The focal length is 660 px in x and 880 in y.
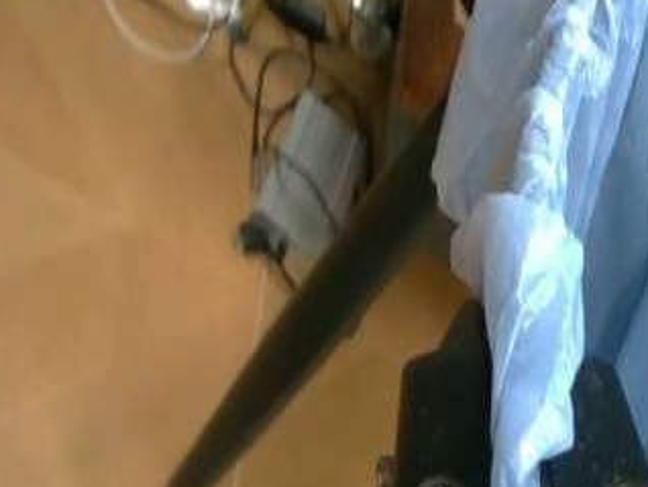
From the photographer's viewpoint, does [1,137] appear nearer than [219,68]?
Yes

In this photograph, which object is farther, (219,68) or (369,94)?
(369,94)

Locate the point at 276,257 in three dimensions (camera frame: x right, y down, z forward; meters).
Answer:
(-0.069, 0.019, 1.076)

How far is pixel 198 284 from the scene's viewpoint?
3.261 feet

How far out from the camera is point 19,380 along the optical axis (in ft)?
2.713

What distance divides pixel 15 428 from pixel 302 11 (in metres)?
0.793

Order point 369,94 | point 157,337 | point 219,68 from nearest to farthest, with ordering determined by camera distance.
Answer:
point 157,337 → point 219,68 → point 369,94

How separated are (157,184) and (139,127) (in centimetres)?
7.7

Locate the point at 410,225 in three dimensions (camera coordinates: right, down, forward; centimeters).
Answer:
(5.9, -0.9, 43.7)

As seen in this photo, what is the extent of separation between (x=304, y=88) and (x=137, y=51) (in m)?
0.296

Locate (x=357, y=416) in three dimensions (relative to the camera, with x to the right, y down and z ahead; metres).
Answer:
(0.056, 0.203, 1.020)

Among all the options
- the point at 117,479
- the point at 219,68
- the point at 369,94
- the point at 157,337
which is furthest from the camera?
the point at 369,94

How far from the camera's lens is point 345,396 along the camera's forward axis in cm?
102.6

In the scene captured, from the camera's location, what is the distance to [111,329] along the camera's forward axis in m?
0.904

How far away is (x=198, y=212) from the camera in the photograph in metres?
1.050

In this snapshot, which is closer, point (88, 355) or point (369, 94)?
point (88, 355)

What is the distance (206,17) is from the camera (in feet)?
4.047

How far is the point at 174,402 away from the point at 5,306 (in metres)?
0.209

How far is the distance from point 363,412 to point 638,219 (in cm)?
87.8

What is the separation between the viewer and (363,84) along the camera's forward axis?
4.479 ft

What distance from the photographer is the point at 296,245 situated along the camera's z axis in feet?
3.508

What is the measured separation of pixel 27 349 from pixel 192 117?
1.302 feet

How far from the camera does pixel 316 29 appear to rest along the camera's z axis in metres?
1.351
